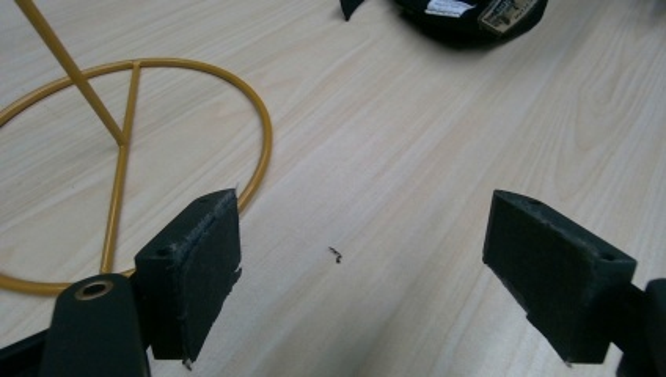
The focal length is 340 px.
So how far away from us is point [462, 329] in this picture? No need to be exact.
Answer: The distance between the lens and point [462, 329] is 137 mm.
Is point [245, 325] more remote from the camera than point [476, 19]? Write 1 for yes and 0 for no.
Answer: 0
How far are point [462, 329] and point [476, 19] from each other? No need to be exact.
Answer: The vector from point [462, 329] to point [476, 19] has a length of 188 mm.
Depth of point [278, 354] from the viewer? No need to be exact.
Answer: In this image, the depth of point [278, 354] is roughly 130 mm.
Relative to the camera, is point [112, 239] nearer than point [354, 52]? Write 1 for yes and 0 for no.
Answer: 1
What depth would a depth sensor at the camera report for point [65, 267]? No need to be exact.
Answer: The distance from the camera to point [65, 267] is 147 mm.
